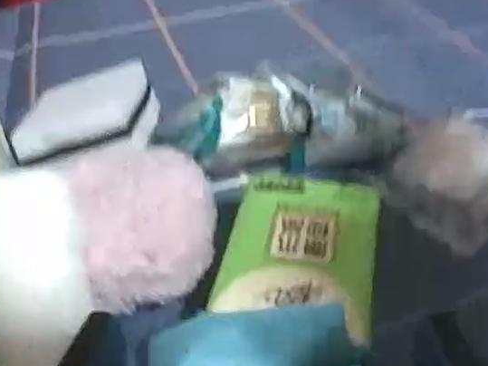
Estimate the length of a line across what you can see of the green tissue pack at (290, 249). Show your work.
Physical span ≈ 4.8 cm
Edge pixels: (231, 235), (374, 269)
Span in pixels = sqrt((374 - 231)^2 + (269 - 235)^2) = 147 px
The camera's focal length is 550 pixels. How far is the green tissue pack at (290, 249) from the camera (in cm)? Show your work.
Depth = focal length * physical span / span in pixels = 550 * 4.8 / 147 = 18.0 cm
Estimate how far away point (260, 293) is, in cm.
16.3
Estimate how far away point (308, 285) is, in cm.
16.5
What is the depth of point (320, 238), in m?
0.179
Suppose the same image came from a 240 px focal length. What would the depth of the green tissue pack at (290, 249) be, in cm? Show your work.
Depth = focal length * physical span / span in pixels = 240 * 4.8 / 147 = 7.8 cm
